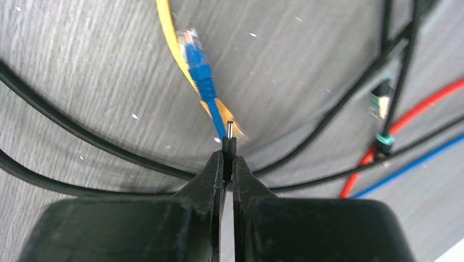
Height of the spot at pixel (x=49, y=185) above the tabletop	3 centimeters
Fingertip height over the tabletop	4 centimeters
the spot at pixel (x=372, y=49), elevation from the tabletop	0 centimeters
